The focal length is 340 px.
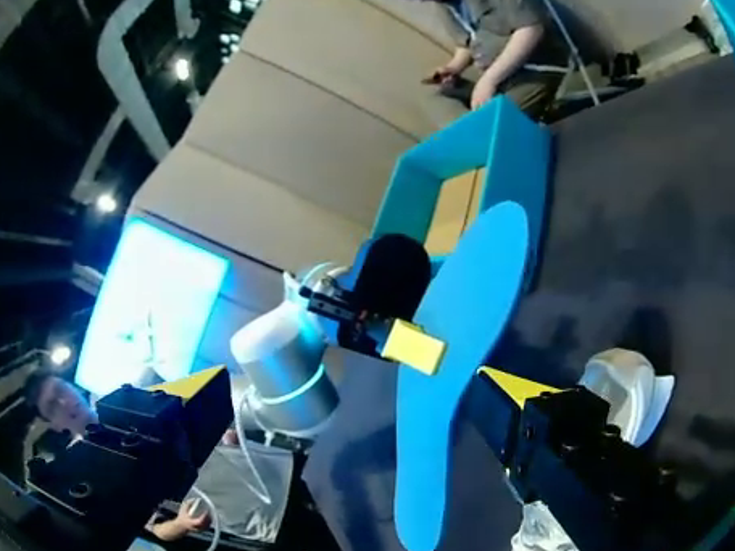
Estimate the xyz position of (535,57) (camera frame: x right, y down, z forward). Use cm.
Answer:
(63.3, -78.3, 94.4)

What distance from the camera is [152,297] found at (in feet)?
5.13

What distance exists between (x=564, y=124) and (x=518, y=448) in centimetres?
62.6

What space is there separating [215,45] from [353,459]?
5738mm

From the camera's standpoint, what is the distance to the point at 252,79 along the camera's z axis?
6.704ft

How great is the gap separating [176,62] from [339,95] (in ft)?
12.85

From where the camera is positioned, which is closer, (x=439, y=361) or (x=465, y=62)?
(x=439, y=361)

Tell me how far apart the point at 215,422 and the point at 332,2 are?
9.068 feet

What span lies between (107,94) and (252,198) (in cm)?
398.9

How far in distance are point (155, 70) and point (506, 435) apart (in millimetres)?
6173

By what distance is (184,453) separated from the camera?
3.04 inches

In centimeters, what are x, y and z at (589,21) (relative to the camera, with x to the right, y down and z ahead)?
(102.0, -109.9, 94.8)

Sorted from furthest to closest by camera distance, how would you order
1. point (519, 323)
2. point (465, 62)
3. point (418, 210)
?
1. point (465, 62)
2. point (418, 210)
3. point (519, 323)

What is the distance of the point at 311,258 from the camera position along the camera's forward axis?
2.11 metres

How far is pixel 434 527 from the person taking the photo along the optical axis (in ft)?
0.56

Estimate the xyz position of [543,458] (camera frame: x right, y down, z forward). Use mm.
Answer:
(43, 45, 66)

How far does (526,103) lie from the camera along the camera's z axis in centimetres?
101.2

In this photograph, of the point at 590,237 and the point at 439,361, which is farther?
the point at 590,237

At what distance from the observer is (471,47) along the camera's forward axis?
3.639ft

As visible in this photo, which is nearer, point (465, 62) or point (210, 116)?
point (465, 62)

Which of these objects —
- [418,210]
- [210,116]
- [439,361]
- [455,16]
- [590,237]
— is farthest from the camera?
[210,116]

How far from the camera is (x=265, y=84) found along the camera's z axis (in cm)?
208.0

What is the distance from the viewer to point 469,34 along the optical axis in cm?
107.3
